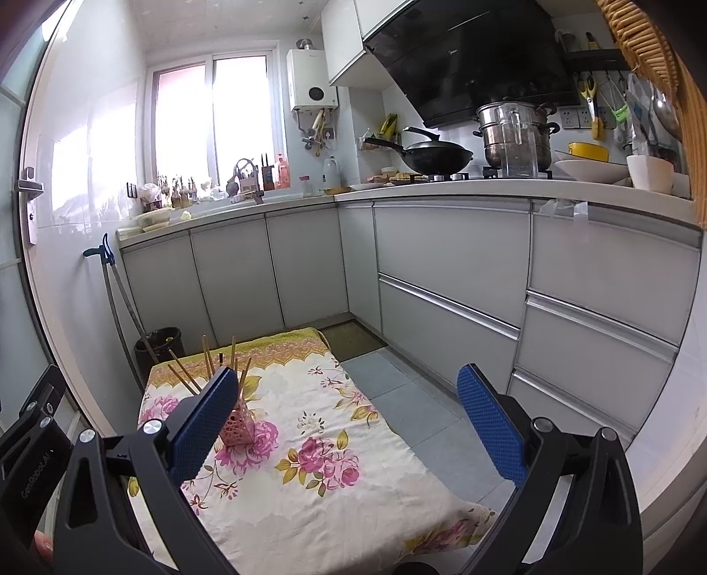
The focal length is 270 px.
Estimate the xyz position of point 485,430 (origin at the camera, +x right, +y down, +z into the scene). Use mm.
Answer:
(53, 54, 87)

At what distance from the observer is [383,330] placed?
1.333m

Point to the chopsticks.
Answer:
(206, 354)

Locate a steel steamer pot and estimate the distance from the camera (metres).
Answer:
(495, 136), 0.682 metres

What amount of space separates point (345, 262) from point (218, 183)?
114.3 cm

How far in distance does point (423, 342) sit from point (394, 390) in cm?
23.6

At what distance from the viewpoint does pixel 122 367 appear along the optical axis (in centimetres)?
80.5

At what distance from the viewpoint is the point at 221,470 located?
412 millimetres

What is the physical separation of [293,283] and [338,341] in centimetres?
40.6

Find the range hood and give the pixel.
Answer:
(469, 56)

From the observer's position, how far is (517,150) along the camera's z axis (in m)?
0.563

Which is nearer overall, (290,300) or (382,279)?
(382,279)

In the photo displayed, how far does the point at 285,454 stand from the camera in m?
0.461

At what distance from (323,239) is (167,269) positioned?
86.6 centimetres

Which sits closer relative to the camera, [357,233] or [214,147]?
[357,233]

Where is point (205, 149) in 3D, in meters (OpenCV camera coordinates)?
(-1.069, -1.072, 1.631)

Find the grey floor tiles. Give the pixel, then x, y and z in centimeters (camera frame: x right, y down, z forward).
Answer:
(411, 398), at (25.1, 41.9, 100.8)

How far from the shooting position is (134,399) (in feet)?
2.677

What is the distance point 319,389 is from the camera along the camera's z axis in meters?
0.659

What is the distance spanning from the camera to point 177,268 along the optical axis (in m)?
1.183

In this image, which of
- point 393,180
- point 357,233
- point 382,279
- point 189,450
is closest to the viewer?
point 189,450

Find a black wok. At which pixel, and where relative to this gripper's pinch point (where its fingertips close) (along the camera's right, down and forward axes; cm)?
(435,159), offset (36.1, -59.2, 87.2)
